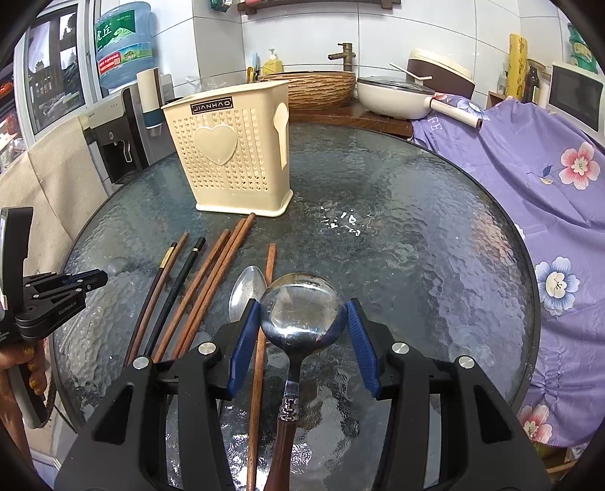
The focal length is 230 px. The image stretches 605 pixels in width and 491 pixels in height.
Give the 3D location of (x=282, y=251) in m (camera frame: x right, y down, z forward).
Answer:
(-0.021, 0.008, 0.243)

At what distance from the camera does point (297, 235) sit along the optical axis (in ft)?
0.852

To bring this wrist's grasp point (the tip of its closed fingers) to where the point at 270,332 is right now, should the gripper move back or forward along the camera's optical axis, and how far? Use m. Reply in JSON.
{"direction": "back", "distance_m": 0.024}

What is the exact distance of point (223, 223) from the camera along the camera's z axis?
0.282 meters

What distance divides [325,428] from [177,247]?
23.7cm

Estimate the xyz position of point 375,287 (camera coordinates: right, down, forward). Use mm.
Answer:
(67, 40, 204)

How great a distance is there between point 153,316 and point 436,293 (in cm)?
27.3

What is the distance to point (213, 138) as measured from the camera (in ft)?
0.725

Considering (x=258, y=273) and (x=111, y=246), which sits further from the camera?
(x=111, y=246)

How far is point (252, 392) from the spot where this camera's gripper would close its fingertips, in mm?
80

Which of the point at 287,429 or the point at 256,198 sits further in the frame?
the point at 256,198

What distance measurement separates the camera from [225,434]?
11.4 centimetres

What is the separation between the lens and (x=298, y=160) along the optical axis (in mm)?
408

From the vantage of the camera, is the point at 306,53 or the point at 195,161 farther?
the point at 306,53

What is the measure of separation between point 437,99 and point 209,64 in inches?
35.34

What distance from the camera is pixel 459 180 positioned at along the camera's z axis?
35.4cm

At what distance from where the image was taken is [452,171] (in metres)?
0.379

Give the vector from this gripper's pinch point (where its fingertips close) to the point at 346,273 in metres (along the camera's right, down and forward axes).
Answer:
(0.041, -0.008, 0.088)

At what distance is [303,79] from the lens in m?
0.624

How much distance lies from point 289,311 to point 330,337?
0.024 meters

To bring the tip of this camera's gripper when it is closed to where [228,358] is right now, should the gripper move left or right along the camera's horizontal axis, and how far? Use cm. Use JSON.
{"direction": "left", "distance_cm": 2.7}

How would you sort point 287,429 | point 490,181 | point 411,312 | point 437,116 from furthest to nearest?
1. point 437,116
2. point 490,181
3. point 411,312
4. point 287,429

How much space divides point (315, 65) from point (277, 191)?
103.4 centimetres

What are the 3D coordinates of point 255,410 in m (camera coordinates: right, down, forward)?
(-0.032, 0.113, 0.125)

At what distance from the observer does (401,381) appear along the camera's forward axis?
0.196 feet

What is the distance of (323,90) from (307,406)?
82.8cm

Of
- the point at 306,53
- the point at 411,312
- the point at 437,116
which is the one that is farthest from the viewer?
the point at 306,53
